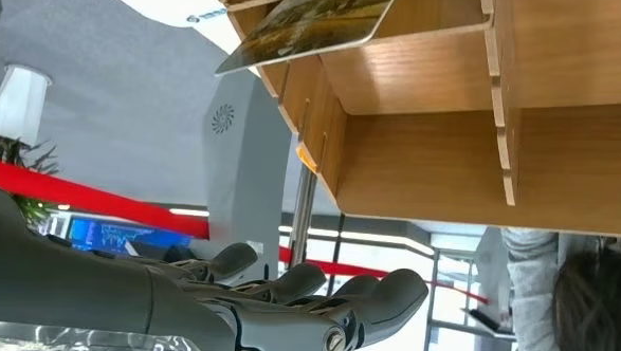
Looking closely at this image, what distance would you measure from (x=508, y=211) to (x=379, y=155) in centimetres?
7.2

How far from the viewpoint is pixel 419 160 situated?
0.789 ft

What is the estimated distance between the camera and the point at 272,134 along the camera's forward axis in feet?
4.22

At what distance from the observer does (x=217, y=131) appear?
4.229 ft

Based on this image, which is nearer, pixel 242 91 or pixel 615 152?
pixel 615 152

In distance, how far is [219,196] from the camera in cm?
120.4

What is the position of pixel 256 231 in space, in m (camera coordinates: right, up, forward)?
(-0.146, -0.149, 1.218)

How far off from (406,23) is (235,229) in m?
1.05

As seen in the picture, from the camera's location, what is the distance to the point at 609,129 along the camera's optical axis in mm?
206

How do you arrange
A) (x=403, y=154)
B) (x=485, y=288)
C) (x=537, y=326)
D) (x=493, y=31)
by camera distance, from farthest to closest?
(x=485, y=288) > (x=537, y=326) > (x=403, y=154) > (x=493, y=31)

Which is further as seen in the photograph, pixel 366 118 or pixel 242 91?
pixel 242 91

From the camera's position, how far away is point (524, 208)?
21.0 centimetres

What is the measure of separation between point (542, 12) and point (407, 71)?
0.06 meters

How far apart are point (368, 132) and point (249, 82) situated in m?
1.04

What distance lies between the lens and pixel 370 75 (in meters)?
0.24

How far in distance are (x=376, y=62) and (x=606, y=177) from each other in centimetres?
11.4

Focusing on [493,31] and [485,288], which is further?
[485,288]

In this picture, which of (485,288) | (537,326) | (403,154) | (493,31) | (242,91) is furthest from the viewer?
(485,288)

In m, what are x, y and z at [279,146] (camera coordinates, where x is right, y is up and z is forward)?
(-0.090, 0.083, 1.308)

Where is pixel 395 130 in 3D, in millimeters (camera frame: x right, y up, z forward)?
(46, 25, 253)

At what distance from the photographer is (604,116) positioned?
20.9 centimetres

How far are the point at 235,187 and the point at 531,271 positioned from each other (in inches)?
28.14

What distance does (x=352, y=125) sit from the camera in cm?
26.6
